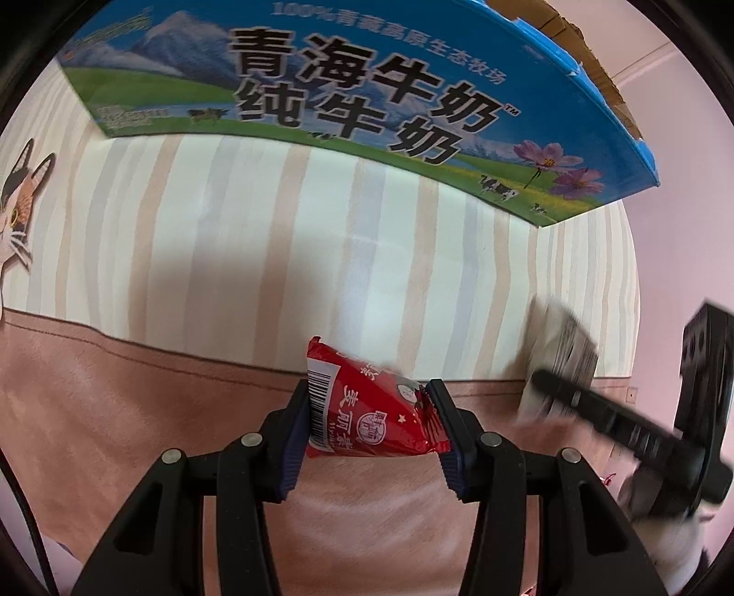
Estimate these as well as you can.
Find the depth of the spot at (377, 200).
15.3 centimeters
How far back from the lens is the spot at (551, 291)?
20.2 centimeters
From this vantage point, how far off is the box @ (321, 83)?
8.8 centimeters
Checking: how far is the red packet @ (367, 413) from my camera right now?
9.5 centimeters
